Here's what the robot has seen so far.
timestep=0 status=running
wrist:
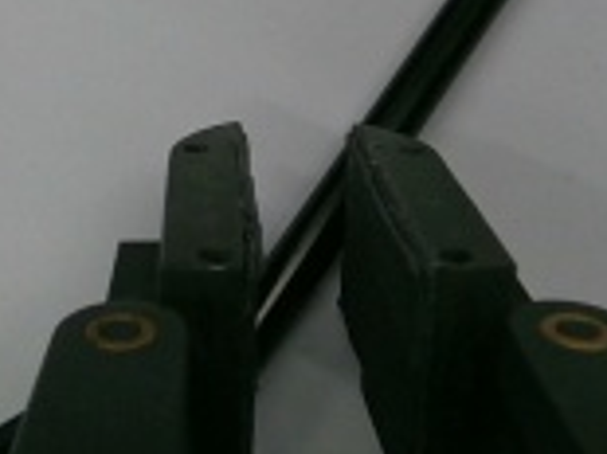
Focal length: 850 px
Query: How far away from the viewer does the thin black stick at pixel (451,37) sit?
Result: around 5 inches
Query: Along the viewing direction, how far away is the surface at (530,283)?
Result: around 5 inches
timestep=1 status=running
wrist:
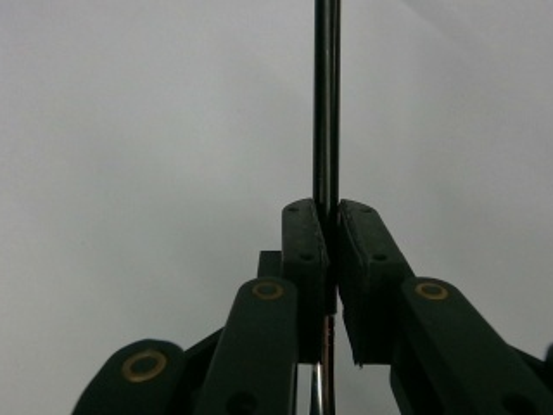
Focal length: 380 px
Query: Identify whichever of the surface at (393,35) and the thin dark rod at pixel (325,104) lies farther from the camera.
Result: the surface at (393,35)
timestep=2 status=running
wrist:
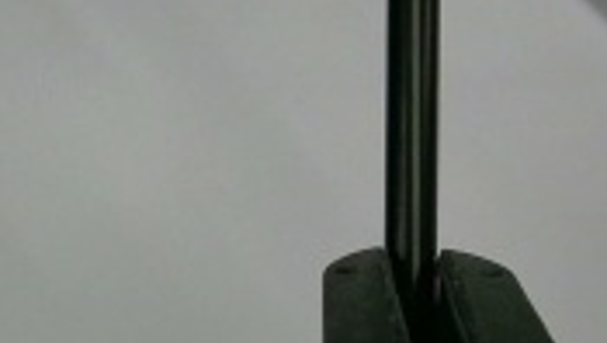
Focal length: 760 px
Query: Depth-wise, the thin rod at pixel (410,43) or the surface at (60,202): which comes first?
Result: the thin rod at pixel (410,43)
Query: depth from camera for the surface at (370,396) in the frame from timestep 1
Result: around 6 inches
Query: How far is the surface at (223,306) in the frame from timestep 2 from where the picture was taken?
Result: around 9 inches
